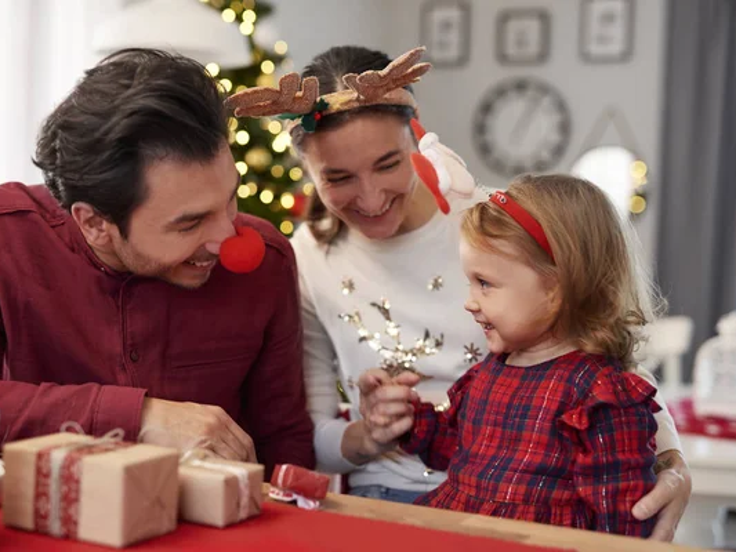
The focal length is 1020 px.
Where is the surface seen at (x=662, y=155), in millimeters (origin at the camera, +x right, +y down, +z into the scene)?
(1792, -736, 6198)

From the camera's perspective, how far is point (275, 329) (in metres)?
1.81

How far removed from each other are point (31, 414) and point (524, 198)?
0.79 meters

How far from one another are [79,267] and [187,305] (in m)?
0.19

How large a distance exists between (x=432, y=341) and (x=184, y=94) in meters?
0.71

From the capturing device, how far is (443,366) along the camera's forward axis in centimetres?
193

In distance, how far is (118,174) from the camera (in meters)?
1.52

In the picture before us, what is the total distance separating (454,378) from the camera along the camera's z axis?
192 centimetres

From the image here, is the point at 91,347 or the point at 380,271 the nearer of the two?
the point at 91,347

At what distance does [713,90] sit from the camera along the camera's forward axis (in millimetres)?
6128

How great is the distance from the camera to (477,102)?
6.60 m

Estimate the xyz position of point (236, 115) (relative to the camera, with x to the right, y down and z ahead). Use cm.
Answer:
(-21, -26, 166)

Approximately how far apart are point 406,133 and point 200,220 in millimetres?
511

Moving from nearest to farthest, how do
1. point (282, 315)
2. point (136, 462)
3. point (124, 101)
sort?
point (136, 462)
point (124, 101)
point (282, 315)

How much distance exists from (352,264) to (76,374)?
0.60 meters

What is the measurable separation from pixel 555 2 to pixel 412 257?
16.2ft

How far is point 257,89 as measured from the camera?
64.8 inches

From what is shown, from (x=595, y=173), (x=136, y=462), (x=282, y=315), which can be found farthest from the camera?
(x=595, y=173)

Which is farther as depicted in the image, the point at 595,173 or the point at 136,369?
the point at 595,173

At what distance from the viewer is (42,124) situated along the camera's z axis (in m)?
1.63

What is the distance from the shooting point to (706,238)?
241 inches

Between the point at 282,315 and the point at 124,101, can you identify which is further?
the point at 282,315

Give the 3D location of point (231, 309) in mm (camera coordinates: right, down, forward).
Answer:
(-234, 58, 1741)
